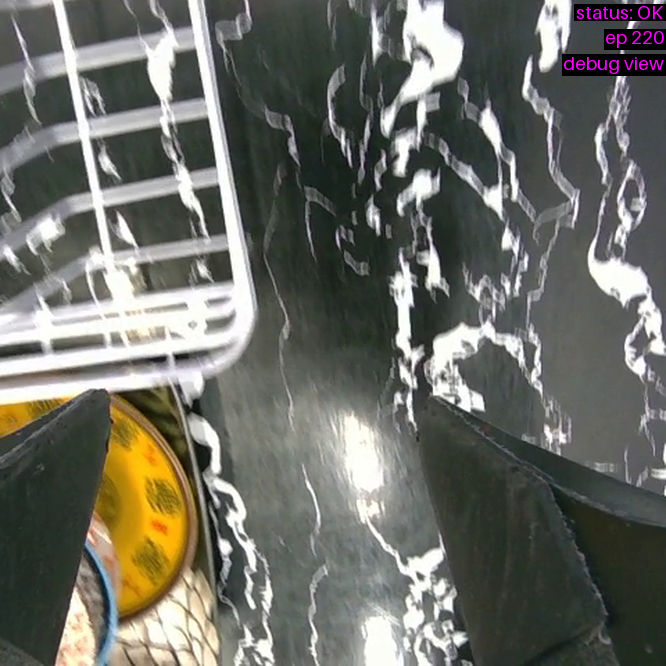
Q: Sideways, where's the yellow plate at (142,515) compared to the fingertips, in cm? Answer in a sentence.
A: For the fingers to line up with the yellow plate at (142,515), the hand should shift 6.6 centimeters left.
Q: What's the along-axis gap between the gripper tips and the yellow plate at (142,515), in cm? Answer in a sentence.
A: The forward distance from the fingertips along the gripper's axis to the yellow plate at (142,515) is 3.6 centimeters.
